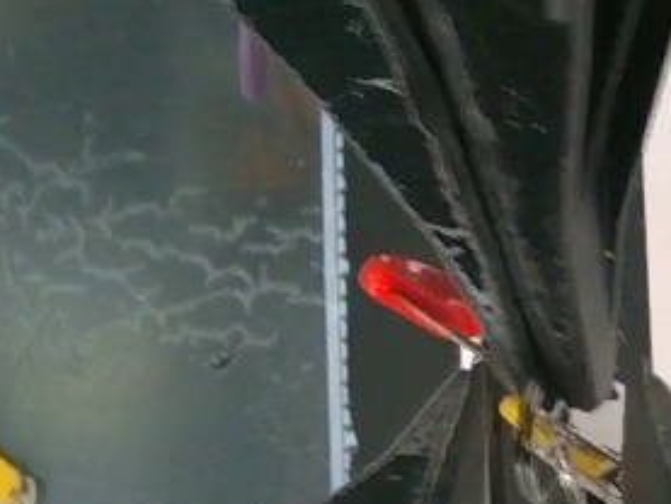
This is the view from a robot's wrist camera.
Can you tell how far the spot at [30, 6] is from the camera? around 0.627m
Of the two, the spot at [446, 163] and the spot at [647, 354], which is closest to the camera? the spot at [446, 163]
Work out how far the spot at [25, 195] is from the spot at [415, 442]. around 0.534m
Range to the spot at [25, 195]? around 0.615m
